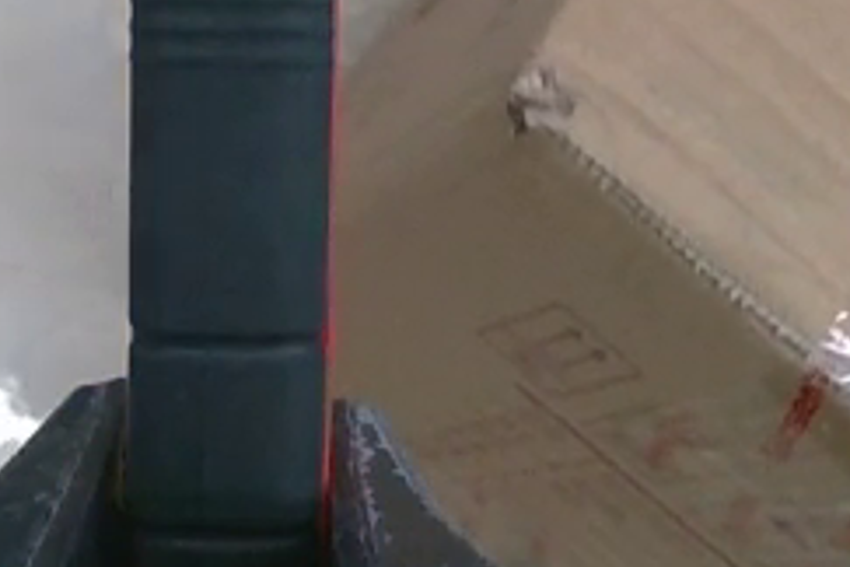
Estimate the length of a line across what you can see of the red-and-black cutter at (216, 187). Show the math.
Real size ≈ 1.6 cm
Edges: (135, 186), (327, 189)
Size in pixels = √((327 - 135)² + (189 - 186)²) = 192 px
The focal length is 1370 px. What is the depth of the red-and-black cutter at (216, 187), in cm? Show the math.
Distance = focal length · real size / size in pixels = 1370 · 1.6 / 192 = 11.4 cm
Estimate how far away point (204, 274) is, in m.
0.11
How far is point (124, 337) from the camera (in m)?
0.37
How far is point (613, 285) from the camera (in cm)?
23.7
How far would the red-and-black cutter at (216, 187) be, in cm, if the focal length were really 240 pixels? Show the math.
Distance = focal length · real size / size in pixels = 240 · 1.6 / 192 = 2.0 cm
